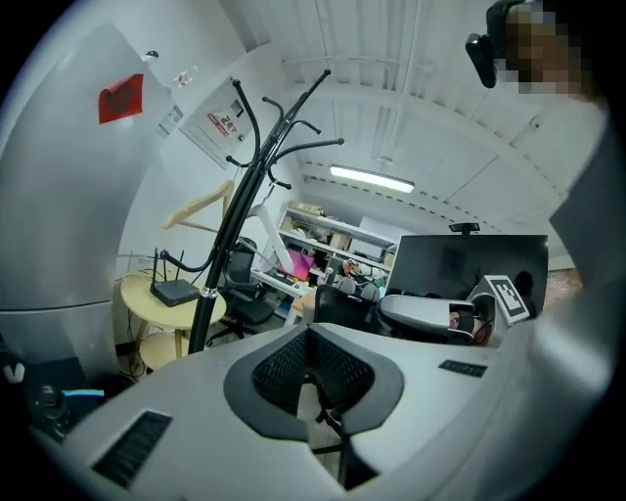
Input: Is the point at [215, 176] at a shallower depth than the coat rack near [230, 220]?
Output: no
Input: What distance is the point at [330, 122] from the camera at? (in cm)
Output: It's 166.2 cm away.
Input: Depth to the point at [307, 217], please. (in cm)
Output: It's about 255.9 cm away.
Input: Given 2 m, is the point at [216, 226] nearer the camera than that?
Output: yes
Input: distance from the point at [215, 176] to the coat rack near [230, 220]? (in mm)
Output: They're about 928 mm apart.
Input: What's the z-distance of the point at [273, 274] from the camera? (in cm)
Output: About 209.3 cm from the camera.
